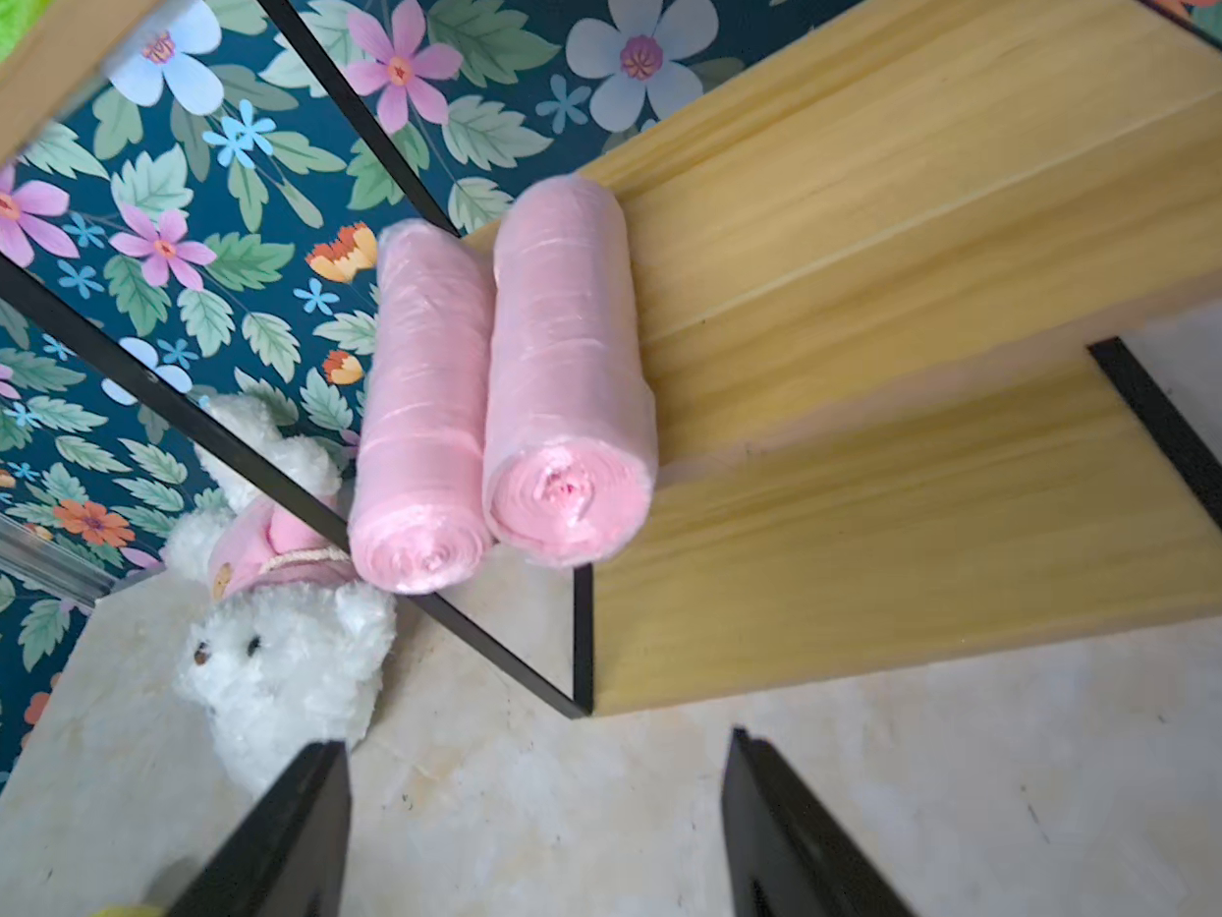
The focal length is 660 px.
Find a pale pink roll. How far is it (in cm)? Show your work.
Location: (574, 404)
Endpoints: (491, 367), (642, 374)
Size in the image = √((642 - 491)² + (374 - 367)²) = 151 px
Actual size ≈ 4.4 cm
Depth = focal length · actual size / size in the image = 660 · 4.4 / 151 = 19.2 cm
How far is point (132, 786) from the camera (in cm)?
55.1
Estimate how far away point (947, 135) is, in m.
0.22
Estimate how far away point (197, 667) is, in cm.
40.4
